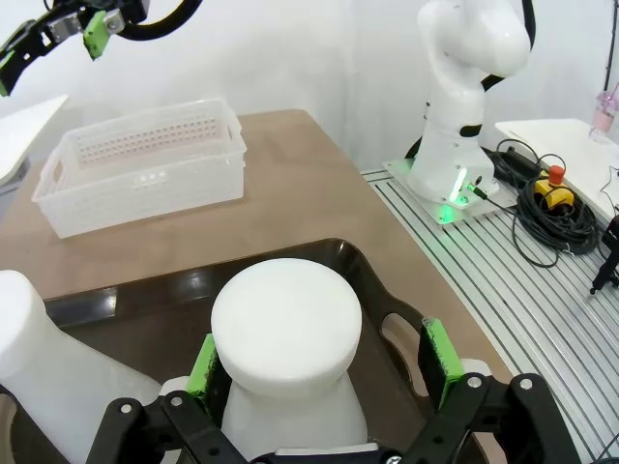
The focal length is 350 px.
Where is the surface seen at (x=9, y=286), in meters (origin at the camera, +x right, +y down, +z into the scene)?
(-0.127, 0.021, 0.108)

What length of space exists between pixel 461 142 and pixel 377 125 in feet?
3.136

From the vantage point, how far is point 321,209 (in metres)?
0.438

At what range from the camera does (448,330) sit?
0.310 m

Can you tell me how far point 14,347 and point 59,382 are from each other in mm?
34

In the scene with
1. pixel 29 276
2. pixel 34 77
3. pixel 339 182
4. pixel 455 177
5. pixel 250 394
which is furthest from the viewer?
pixel 34 77

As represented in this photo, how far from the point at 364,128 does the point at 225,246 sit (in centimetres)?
133.7

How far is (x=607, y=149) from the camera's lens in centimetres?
93.7

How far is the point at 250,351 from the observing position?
0.325 ft

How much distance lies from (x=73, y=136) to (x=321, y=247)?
45.0cm

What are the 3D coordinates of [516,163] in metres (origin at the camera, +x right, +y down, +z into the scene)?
(0.588, -0.207, 0.861)

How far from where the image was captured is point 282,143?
559 mm

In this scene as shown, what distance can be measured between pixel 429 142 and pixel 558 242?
0.355 meters

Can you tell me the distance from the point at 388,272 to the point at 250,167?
10.28 inches

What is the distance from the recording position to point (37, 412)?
10.9 cm

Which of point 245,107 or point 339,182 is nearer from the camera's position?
point 339,182

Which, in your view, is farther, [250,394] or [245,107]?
[245,107]

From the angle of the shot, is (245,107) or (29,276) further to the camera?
(245,107)

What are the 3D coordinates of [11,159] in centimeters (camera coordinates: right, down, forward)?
(-63.8, -16.7, 54.2)

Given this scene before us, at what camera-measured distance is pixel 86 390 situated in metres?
0.137

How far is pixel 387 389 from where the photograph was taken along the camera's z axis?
265 mm

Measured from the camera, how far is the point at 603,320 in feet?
1.524

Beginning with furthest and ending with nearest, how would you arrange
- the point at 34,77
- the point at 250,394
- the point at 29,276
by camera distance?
1. the point at 34,77
2. the point at 29,276
3. the point at 250,394
